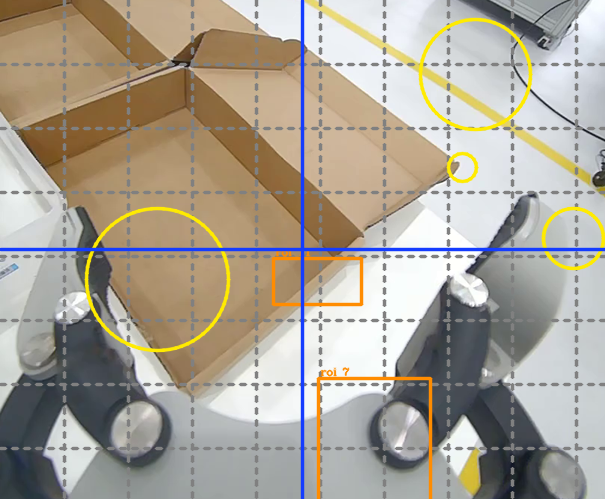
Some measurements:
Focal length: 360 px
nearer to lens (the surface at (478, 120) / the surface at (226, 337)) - The surface at (226, 337)
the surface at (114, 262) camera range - 370mm
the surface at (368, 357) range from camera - 393mm
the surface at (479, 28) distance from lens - 2303mm
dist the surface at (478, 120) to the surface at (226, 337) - 1809mm
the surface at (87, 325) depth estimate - 81mm
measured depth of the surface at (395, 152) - 542mm
